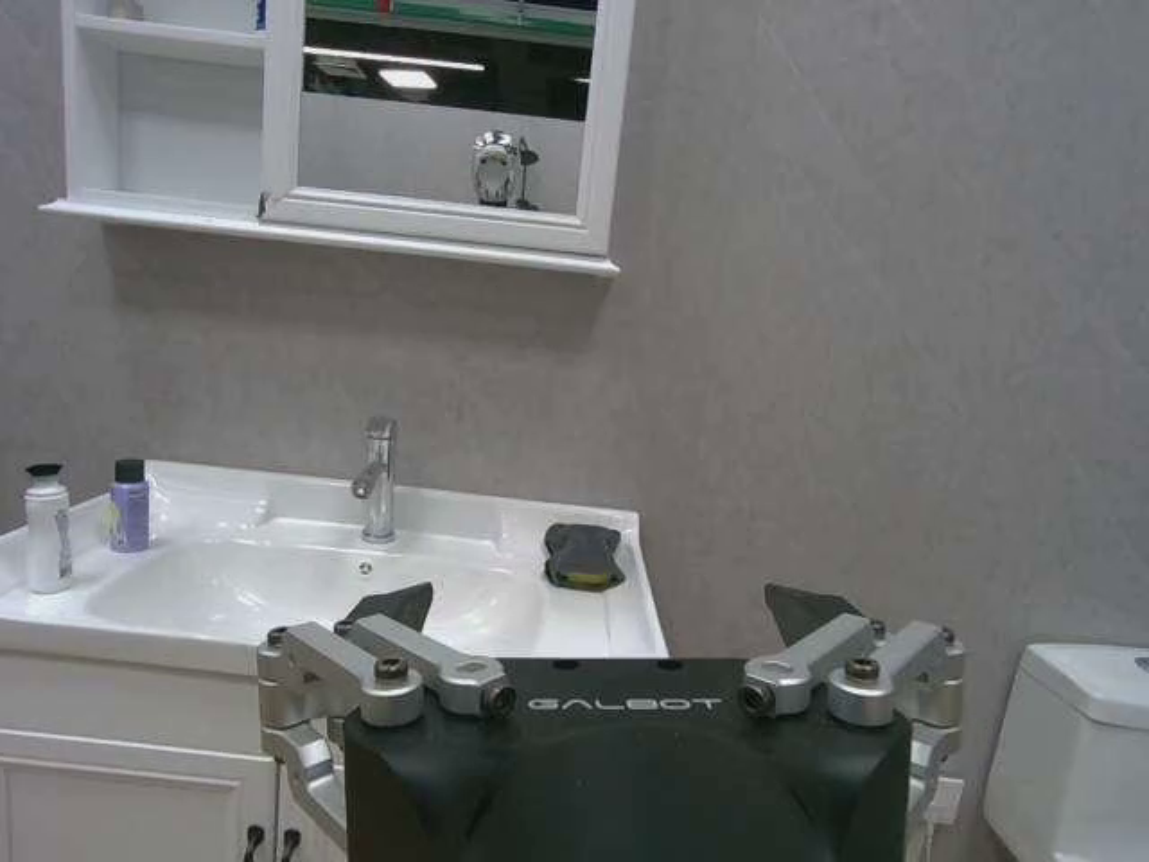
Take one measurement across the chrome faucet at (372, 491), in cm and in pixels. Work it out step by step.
Actual span ≈ 19.0 cm
Opposite edges: (371, 541), (374, 417)
Apparent span = sqrt((374 - 371)^2 + (541 - 417)^2) = 124 px
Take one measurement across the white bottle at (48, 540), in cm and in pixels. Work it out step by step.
Actual span ≈ 14.6 cm
Opposite edges: (48, 464), (48, 593)
Apparent span = 593 - 464 = 129 px
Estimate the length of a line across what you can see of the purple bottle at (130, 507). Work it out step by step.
Actual span ≈ 12.3 cm
Opposite edges: (130, 458), (130, 552)
Apparent span = 552 - 458 = 94 px
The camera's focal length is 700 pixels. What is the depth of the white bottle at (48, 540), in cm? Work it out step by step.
Depth = focal length * actual span / apparent span = 700 * 14.6 / 129 = 79.2 cm
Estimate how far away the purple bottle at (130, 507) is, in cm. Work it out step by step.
Depth = focal length * actual span / apparent span = 700 * 12.3 / 94 = 91.6 cm
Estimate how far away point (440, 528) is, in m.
1.103
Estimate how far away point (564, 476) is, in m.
1.098
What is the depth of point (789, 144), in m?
0.976
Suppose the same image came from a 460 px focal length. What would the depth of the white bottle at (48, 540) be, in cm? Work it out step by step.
Depth = focal length * actual span / apparent span = 460 * 14.6 / 129 = 52.1 cm
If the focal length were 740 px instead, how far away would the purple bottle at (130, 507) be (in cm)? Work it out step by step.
Depth = focal length * actual span / apparent span = 740 * 12.3 / 94 = 96.8 cm
